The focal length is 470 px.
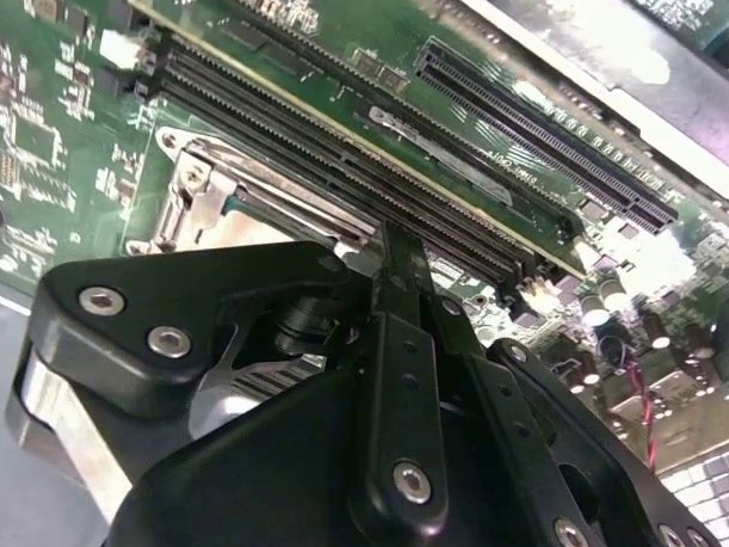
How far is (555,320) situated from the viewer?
0.608 feet

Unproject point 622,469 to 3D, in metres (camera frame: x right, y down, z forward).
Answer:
(0.049, 0.037, 0.089)

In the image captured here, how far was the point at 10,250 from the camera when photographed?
0.21 metres

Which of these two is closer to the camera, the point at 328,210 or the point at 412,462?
the point at 412,462

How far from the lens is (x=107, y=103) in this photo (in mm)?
158

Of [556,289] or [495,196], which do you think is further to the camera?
[556,289]

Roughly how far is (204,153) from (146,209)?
0.134 feet

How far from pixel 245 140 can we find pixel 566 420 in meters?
0.12

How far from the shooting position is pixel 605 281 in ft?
0.56

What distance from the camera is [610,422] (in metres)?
0.19

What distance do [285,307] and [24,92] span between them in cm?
13.3

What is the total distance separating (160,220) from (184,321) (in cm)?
11.6

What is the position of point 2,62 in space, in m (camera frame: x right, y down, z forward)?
(-0.120, -0.070, 0.154)

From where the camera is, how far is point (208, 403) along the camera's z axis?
0.24 meters

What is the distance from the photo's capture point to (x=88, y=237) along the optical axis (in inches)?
7.71

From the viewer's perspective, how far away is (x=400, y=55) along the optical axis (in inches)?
5.31

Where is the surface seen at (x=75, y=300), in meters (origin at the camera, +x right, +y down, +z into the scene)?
(-0.043, 0.004, 0.069)

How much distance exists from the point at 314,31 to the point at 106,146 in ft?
0.29

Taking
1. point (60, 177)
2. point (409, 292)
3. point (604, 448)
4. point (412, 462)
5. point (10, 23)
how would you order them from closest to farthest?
point (412, 462)
point (604, 448)
point (409, 292)
point (10, 23)
point (60, 177)

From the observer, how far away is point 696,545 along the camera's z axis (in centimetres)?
7.9

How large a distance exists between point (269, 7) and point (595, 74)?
0.10 metres

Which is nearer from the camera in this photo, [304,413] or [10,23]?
[304,413]

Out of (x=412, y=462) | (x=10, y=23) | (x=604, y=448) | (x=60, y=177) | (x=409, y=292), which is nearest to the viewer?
(x=412, y=462)
